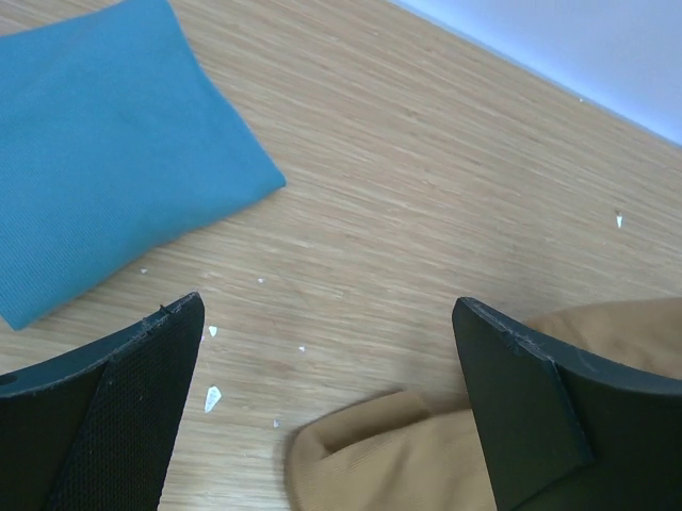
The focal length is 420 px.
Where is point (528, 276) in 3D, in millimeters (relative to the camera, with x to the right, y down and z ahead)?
(192, 19, 431)

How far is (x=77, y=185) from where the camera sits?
0.258m

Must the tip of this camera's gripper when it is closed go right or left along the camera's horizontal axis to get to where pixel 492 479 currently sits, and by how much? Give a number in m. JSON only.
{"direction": "right", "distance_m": 0.047}

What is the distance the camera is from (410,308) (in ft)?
1.184

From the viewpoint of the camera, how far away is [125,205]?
259mm

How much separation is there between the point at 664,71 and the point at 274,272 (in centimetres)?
62.5

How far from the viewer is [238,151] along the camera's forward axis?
315 millimetres

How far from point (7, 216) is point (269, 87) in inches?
9.22

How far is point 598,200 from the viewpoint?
0.530 m

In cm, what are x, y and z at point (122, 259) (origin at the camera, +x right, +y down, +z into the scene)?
(-13.6, 0.1, 25.6)

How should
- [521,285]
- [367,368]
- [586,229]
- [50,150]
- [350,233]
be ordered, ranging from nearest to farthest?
[50,150], [367,368], [350,233], [521,285], [586,229]

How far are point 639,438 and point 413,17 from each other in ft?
1.819

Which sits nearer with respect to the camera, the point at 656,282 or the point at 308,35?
the point at 308,35

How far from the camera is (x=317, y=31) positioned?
435 millimetres

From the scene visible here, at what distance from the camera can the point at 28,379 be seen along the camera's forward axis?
7.9 centimetres

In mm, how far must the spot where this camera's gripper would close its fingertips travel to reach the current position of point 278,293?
175

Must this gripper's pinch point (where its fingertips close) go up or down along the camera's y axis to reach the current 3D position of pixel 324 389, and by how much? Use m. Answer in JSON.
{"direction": "down", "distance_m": 0.078}

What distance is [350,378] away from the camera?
317mm

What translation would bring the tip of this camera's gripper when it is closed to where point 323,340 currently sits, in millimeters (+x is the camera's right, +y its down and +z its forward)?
(-11, 45, 170)

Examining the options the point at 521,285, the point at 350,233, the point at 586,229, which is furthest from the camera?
the point at 586,229

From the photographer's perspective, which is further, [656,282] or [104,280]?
[656,282]

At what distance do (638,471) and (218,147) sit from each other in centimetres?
30.4

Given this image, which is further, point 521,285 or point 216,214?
point 521,285

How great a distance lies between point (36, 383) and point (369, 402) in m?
0.266

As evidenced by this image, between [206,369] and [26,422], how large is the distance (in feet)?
0.738

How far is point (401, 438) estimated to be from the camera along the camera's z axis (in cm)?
30.4

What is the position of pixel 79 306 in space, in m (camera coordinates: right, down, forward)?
(-0.167, 0.031, 0.263)
